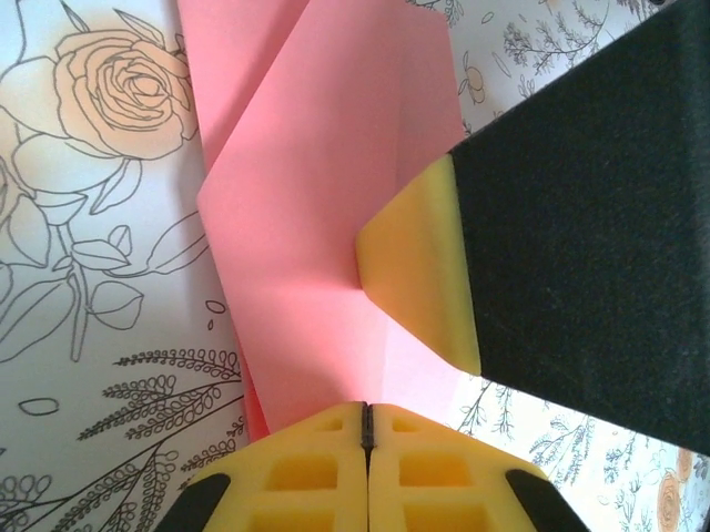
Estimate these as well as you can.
- What's the approach distance from the fingertips to the pink paper seen at (322, 222)? In centimetres, please. Just the number.
= 2.8
- Please tell me if, in the camera image, the end effector must shift up or down to be aimed at the pink paper seen at (322, 222).
= up
- What's the sideways correction so the jaws line up with the pink paper seen at (322, 222)? In centimetres, please. Just the number. Use signs: + is right.
= -1.1
